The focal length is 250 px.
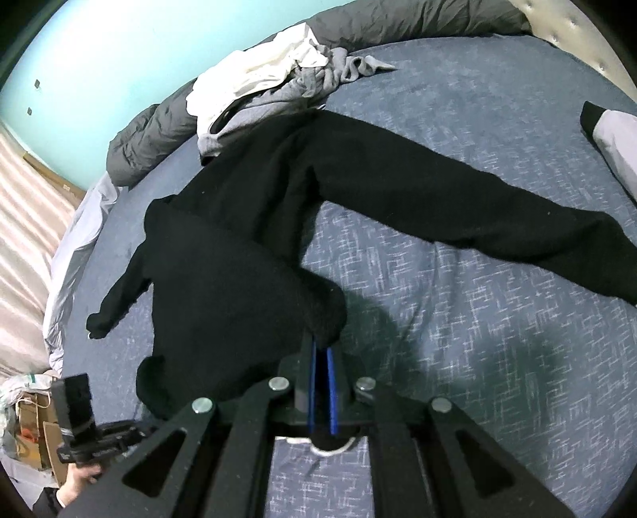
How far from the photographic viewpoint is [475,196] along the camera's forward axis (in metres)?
0.18

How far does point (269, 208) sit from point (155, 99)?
1.25m

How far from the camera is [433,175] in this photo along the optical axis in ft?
0.67

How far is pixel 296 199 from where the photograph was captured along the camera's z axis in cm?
26.9

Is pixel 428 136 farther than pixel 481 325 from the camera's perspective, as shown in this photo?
Yes

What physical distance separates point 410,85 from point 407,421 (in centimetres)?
50.5

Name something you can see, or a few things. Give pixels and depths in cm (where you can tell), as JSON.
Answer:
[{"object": "grey duvet", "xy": [398, 24]}, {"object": "black sweater", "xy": [247, 222], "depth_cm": 28.8}, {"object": "blue patterned bed", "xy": [477, 279], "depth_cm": 17.3}]

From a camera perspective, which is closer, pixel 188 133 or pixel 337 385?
pixel 337 385

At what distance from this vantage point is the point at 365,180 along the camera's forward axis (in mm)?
233

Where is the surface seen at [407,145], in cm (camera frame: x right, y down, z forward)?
(10.6, -15.0, 24.6)

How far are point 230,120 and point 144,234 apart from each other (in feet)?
1.18

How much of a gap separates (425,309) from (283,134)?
0.32 meters

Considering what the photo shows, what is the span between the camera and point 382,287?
0.21m

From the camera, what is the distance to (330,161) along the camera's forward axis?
0.853ft

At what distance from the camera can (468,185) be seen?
184 millimetres

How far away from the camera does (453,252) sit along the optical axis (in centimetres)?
19.2

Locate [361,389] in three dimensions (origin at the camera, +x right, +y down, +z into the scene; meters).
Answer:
(0.015, 0.040, 0.078)
